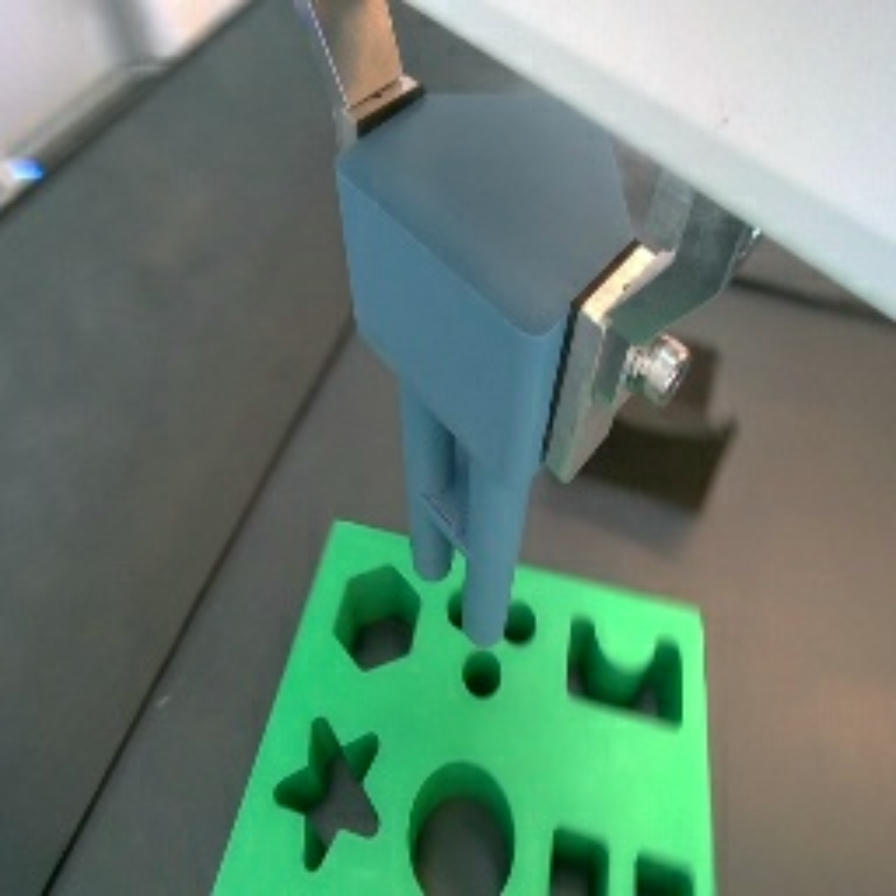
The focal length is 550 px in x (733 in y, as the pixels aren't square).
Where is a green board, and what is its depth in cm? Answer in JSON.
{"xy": [582, 733], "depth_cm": 29.0}
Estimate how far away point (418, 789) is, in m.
0.28
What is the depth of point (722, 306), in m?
0.53
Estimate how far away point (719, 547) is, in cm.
39.8
